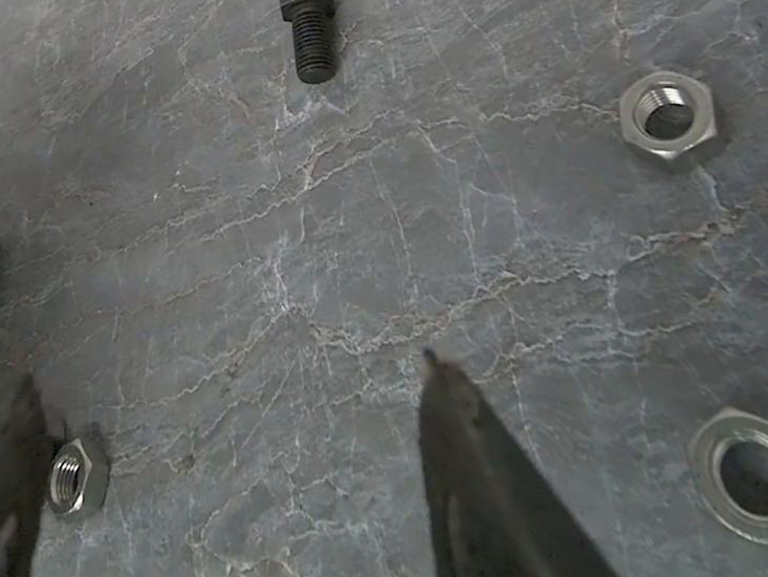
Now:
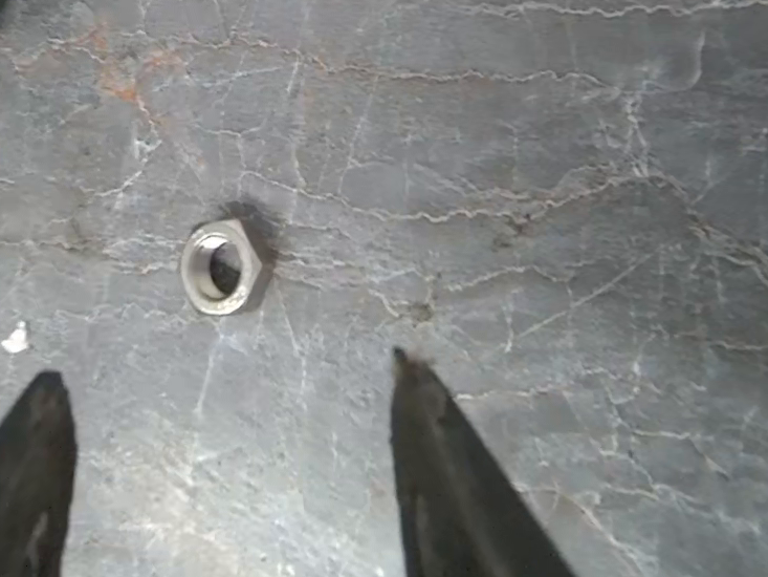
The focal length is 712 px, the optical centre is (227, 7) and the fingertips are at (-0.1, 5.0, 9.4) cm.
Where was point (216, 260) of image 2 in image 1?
[78, 480]
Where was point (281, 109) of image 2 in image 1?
[109, 353]
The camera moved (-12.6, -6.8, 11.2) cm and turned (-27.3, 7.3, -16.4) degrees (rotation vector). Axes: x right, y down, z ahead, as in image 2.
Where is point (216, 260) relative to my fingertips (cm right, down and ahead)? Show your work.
Same point in image 1: (78, 480)
Lens distortion: small
With the camera's turn undone = (78, 480) rotated by (27.3, -7.3, 16.4) degrees = (-58, 35)
Disparity in x = -58 - 216 = -274 px
Pixels from centre = -58 - 227 = -285 px
Depth = (focal length * move right - pixels from centre * move ahead) / disparity = (712 * (-12.6) - (-285) * 11.2) / (-274) = (-8971.2 - (-3192)) / (-274) = -5779.2 / (-274) = 21.1 cm
Right of the camera: about -0.3 cm
Down from the camera: about 7.0 cm
Offset = (right, down, depth) - fingertips = (-0.3, 7.0, 21.1) - (-0.1, 5.0, 9.4) = (-0.2, 2.0, 11.7) cm
Between the fingers? no
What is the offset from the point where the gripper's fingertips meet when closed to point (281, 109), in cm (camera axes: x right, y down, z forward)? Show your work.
Same point in image 1: (109, 353)
Lens distortion: small
With the camera's turn undone = (109, 353) rotated by (27.3, -7.3, 16.4) degrees = (-13, -57)
Disparity in x = -13 - 281 = -294 px
Pixels from centre = -13 - 227 = -240 px
Depth = (focal length * move right - pixels from centre * move ahead) / disparity = (712 * (-12.6) - (-240) * 11.2) / (-294) = (-8971.2 - (-2688)) / (-294) = -6283.2 / (-294) = 21.4 cm
Right of the camera: about 1.6 cm
Down from the camera: about 2.9 cm
Offset = (right, down, depth) - fingertips = (1.6, 2.9, 21.4) - (-0.1, 5.0, 9.4) = (1.7, -2.1, 12.0) cm
Between the fingers? no
